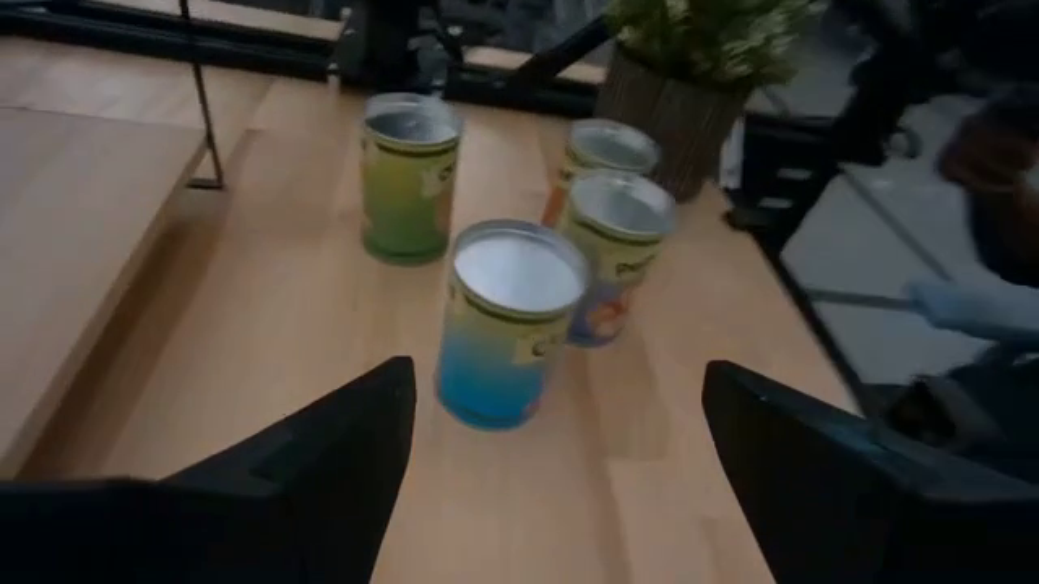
**Question:** What's your best estimate of how long the blue can is in cm?
**Answer:** Roughly 11.5 cm

**Question:** Would the blue can make it through a 10 cm-wide passage?
**Answer:** Yes

**Question:** From where this photo was taken, how far away is the blue can in cm?
**Answer:** Roughly 23.8 cm

**Question:** Tell me how far into the scene the green potted plant sits, measured from the camera. Report lengths in cm.
**Answer:** Roughly 40.4 cm

**Question:** What's the distance between the blue can seen at (505, 325) and the green potted plant seen at (698, 39) in cm?
**Answer:** Roughly 30.6 cm

